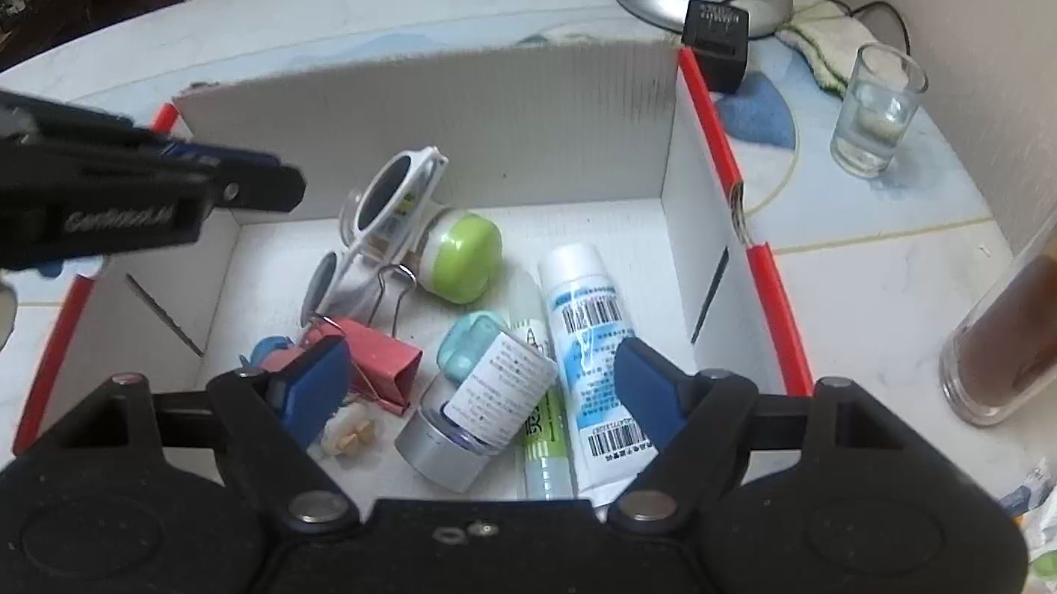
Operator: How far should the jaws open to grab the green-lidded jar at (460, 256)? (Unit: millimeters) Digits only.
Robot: 43
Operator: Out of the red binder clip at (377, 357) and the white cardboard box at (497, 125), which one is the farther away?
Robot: white cardboard box
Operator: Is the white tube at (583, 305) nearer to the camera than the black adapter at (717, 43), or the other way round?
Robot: white tube
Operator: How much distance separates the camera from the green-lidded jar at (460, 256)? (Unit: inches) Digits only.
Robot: 10.5
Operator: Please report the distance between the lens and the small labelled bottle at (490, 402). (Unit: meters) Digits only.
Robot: 0.210
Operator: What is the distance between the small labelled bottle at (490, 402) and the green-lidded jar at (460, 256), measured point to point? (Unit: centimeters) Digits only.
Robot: 7.9
